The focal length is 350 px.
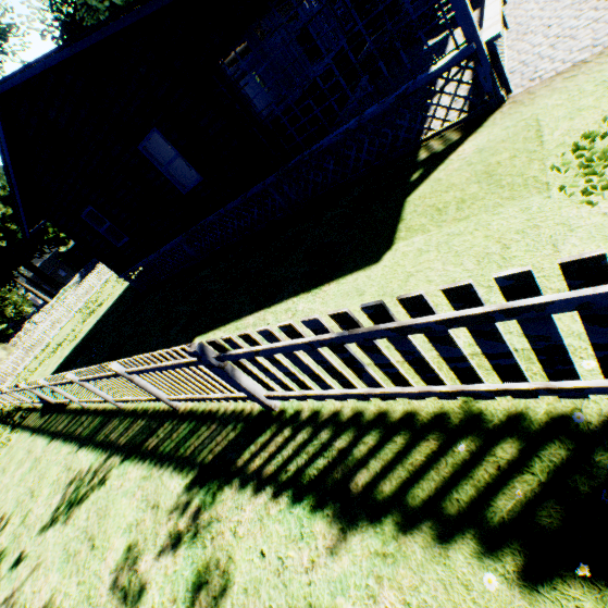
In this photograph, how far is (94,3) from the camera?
31.1 meters

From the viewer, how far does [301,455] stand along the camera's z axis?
3.56 metres

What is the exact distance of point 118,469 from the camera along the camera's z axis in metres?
5.87

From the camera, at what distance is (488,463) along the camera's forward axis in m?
2.44

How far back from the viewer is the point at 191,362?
13.4 feet

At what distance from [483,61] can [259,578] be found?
23.8 ft

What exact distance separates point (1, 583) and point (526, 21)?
14.6m

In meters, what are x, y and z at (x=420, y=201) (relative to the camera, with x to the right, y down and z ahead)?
(1.79, -1.58, 5.32)

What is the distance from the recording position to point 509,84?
5642 millimetres

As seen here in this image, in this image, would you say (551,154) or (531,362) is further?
(551,154)

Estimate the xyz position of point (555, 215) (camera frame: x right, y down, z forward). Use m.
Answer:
(2.53, -0.89, 3.48)

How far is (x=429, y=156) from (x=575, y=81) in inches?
83.9

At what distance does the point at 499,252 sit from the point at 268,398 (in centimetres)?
302

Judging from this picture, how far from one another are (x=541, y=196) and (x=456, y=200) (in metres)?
1.11

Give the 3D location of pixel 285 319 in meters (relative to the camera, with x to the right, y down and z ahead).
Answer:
(-0.29, 0.24, 5.59)

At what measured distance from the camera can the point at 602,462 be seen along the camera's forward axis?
2.07 meters

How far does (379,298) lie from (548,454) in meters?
2.47

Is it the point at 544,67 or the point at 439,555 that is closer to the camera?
the point at 439,555

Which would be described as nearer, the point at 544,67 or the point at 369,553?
the point at 369,553

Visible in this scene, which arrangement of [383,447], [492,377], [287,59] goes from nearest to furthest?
[492,377] → [383,447] → [287,59]

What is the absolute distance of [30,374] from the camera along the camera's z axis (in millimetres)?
19946

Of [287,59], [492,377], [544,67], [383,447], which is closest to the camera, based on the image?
[492,377]

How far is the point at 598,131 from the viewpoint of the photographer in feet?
12.4
